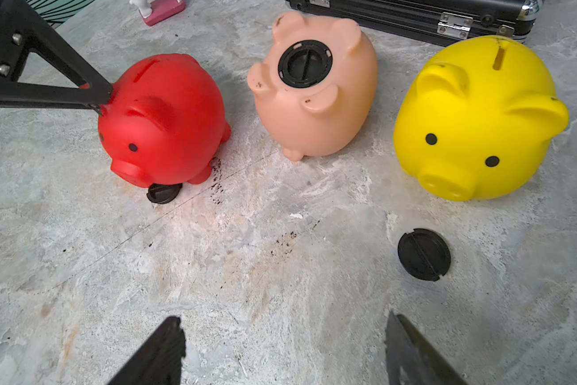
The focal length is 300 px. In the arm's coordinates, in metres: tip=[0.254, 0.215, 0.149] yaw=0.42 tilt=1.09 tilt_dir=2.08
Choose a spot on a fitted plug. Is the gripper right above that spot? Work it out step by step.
Fitted plug: at (304, 63)
Going straight down, the gripper lands at: (310, 365)
Error right in the picture ≈ 0.013 m (measured in the arm's xy plane; from this camera angle, the point appears left of the landing spot)
Error up in the picture ≈ 0.185 m
Picture right, in the arm's axes = (cos(yaw), sin(yaw)) = (cos(0.42), sin(0.42)) = (0.913, 0.408)
Picture up, in the arm's axes = (-sin(yaw), cos(yaw)) = (-0.408, 0.913)
Move = error right * picture right + error up * picture up = 0.013 * (0.913, 0.408) + 0.185 * (-0.408, 0.913) = (-0.064, 0.174) m
New position = tip + move = (0.254, 0.215) + (-0.064, 0.174) = (0.190, 0.389) m
Distance to move = sqrt((-0.064)^2 + 0.174^2) = 0.185 m
Lined up (within 0.02 m)? 0.185 >= 0.02, so no
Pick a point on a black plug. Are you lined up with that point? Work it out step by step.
Black plug: at (163, 193)
Going straight down, the gripper lands at: (310, 365)
Error right in the picture ≈ -0.142 m
Error up in the picture ≈ 0.138 m
Picture right, in the arm's axes = (cos(yaw), sin(yaw)) = (cos(0.42), sin(0.42)) = (0.913, 0.408)
Picture up, in the arm's axes = (-sin(yaw), cos(yaw)) = (-0.408, 0.913)
Move = error right * picture right + error up * picture up = -0.142 * (0.913, 0.408) + 0.138 * (-0.408, 0.913) = (-0.186, 0.068) m
New position = tip + move = (0.254, 0.215) + (-0.186, 0.068) = (0.068, 0.283) m
Distance to move = sqrt((-0.186)^2 + 0.068^2) = 0.198 m
Lined up (within 0.02 m)? 0.198 >= 0.02, so no
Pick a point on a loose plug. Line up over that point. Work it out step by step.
Loose plug: at (423, 254)
Going straight down, the gripper lands at: (310, 365)
Error right in the picture ≈ 0.094 m
Error up in the picture ≈ 0.069 m
Picture right, in the arm's axes = (cos(yaw), sin(yaw)) = (cos(0.42), sin(0.42)) = (0.913, 0.408)
Picture up, in the arm's axes = (-sin(yaw), cos(yaw)) = (-0.408, 0.913)
Move = error right * picture right + error up * picture up = 0.094 * (0.913, 0.408) + 0.069 * (-0.408, 0.913) = (0.058, 0.101) m
New position = tip + move = (0.254, 0.215) + (0.058, 0.101) = (0.312, 0.316) m
Distance to move = sqrt(0.058^2 + 0.101^2) = 0.116 m
Lined up before moving (within 0.02 m)? 0.116 >= 0.02, so no
